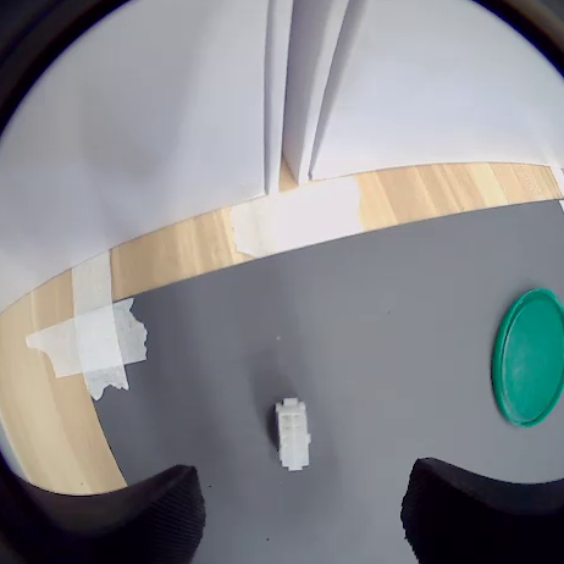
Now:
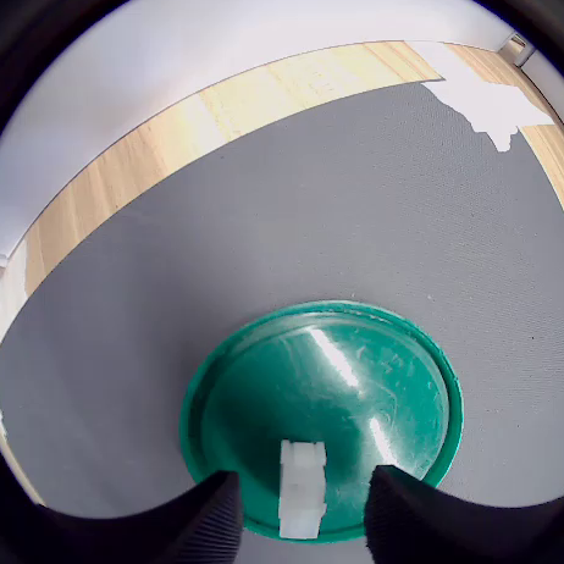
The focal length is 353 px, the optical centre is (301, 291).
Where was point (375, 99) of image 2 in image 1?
[547, 206]
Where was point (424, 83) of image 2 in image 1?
[559, 201]
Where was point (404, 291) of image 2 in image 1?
[557, 296]
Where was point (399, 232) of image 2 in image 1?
[556, 271]
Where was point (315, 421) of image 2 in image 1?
[537, 345]
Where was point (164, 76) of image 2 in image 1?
[494, 149]
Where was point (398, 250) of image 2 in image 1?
[556, 279]
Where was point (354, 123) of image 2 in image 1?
[544, 217]
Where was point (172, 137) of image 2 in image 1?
[485, 185]
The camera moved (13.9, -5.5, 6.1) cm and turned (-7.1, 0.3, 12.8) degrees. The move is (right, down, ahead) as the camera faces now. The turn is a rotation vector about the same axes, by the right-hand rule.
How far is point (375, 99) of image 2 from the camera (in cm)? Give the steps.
In image 1: (547, 206)
Lens distortion: too large to triangulate
Depth by eye: about 10.5 cm
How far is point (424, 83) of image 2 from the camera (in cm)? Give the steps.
In image 1: (559, 201)
Lens distortion: too large to triangulate
Depth by eye: about 10.7 cm
